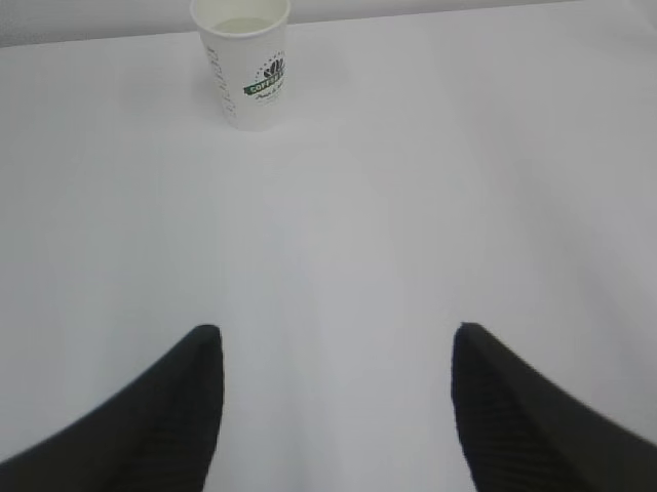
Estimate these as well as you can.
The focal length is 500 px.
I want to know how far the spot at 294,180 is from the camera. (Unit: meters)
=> 0.473 m
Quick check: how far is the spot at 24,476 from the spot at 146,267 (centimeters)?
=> 36.5 cm
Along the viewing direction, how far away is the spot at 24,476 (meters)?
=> 0.064 m
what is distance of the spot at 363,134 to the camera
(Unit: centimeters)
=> 51.3 cm
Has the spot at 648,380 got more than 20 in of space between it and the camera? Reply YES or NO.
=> NO
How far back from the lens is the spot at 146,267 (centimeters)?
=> 41.2 cm
